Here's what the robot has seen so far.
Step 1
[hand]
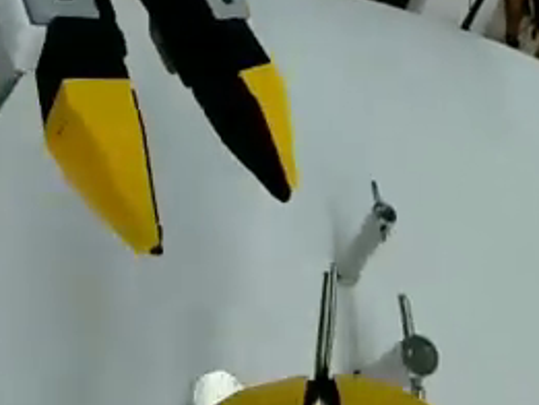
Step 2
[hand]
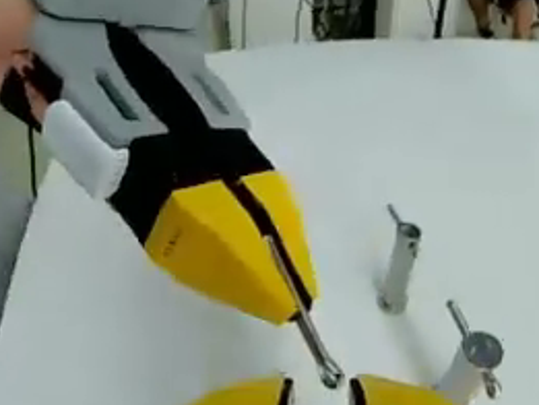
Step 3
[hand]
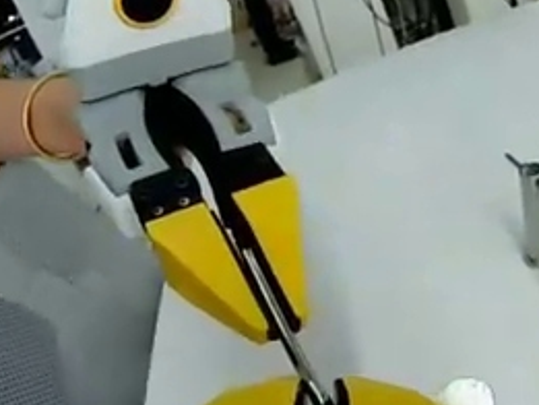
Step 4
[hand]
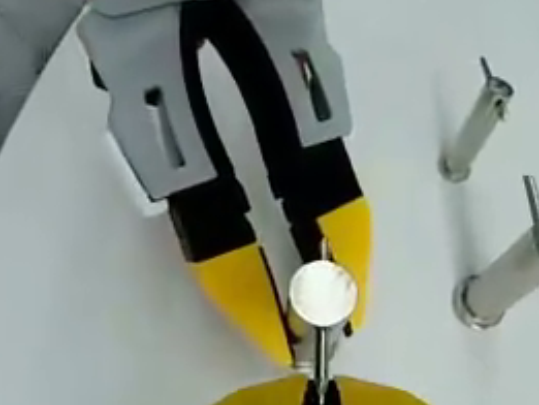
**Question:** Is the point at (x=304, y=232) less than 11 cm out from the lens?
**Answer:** no

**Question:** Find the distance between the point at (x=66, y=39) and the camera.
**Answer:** 27.7 cm, roughly.

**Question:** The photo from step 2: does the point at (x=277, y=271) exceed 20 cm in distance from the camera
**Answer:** no

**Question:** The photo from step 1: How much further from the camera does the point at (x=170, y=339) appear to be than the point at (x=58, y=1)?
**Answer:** Just about 10.7 cm.

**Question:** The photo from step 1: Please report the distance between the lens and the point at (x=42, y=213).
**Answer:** Around 24.2 cm.

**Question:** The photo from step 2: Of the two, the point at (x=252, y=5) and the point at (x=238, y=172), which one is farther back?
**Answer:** I'd go with the point at (x=252, y=5).

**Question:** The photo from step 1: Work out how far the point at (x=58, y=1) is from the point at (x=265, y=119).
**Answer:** 7.8 cm

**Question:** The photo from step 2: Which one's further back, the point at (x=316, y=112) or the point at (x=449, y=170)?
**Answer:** I think the point at (x=316, y=112).

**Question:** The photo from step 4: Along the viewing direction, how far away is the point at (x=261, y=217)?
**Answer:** Its depth is about 20.7 cm.

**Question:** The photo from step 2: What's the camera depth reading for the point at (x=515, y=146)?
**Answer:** 38.1 cm from the camera.

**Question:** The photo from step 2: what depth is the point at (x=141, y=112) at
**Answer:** Maybe 13.4 cm.

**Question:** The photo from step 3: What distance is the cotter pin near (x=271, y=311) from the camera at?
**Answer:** Approximately 12.2 cm.

